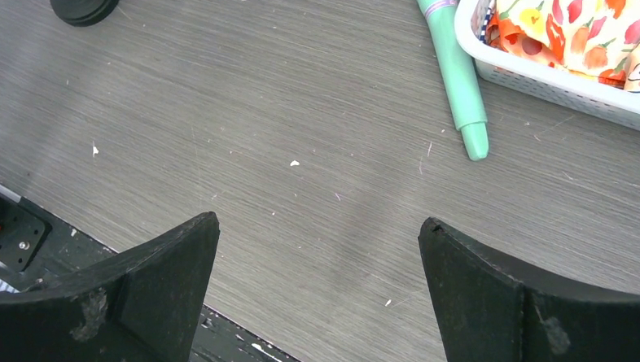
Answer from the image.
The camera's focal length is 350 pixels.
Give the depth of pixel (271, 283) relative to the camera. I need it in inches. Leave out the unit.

15.4

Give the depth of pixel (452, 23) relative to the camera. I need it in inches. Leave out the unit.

14.5

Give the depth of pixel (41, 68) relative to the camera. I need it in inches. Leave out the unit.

20.4

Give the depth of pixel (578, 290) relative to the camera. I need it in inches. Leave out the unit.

2.8

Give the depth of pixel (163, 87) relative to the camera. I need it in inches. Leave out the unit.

18.4

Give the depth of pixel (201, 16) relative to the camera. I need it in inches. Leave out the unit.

18.8

